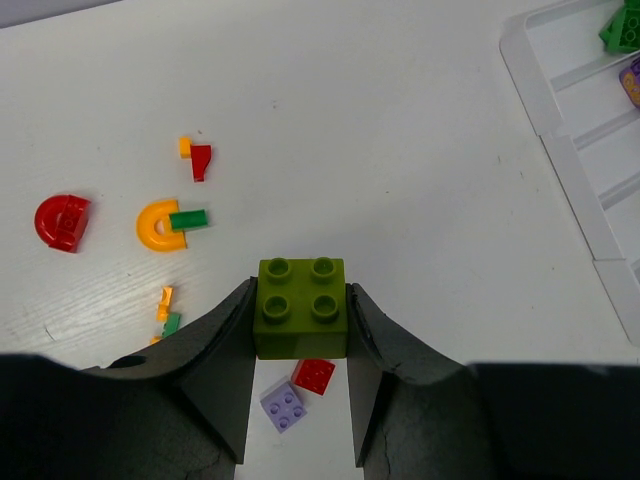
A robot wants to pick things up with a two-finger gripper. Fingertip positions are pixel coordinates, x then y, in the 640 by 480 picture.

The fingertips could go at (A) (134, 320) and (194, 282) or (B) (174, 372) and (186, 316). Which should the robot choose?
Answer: A

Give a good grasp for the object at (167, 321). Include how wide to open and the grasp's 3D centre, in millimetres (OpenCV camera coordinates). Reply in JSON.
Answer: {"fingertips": [[143, 311], [188, 300]], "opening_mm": 40, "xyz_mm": [-139, 58, 357]}

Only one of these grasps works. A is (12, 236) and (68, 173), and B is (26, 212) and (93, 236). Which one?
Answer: B

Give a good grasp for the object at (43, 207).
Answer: [[44, 258], [78, 185]]

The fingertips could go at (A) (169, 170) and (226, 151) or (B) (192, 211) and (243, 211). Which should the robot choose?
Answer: A

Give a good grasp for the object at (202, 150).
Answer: [[169, 161], [221, 162]]

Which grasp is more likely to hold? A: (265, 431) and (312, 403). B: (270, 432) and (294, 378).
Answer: A

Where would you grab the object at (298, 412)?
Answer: [[272, 378], [292, 431]]

